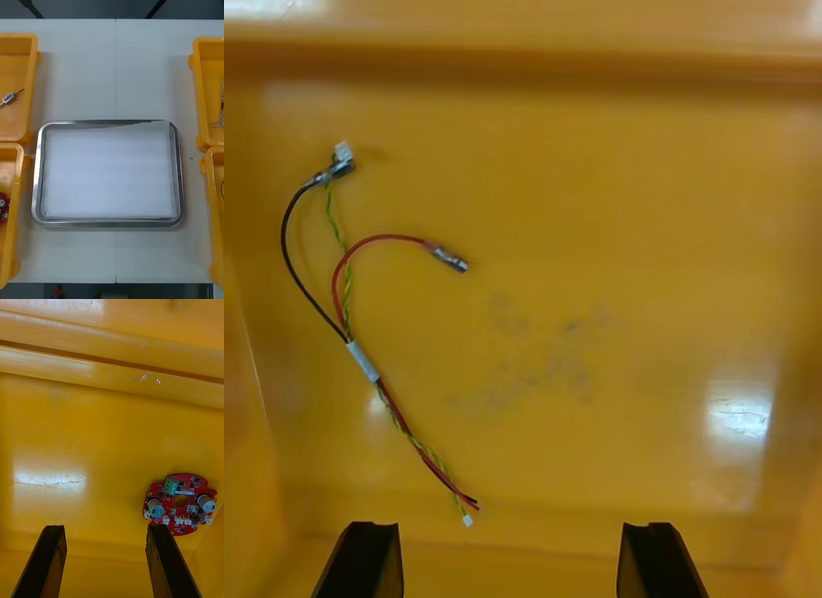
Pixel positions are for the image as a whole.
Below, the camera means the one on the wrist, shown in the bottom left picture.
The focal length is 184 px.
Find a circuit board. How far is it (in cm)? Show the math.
Pixel: (180, 505)
Opposite edges: (146, 494), (211, 512)
Apparent span = √((211 - 146)² + (512 - 494)²) = 67 px
Real span ≈ 7.9 cm
Depth = focal length · real span / apparent span = 184 · 7.9 / 67 = 21.7 cm
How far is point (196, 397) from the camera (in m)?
0.119
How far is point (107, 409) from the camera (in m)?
0.188
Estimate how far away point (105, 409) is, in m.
0.188
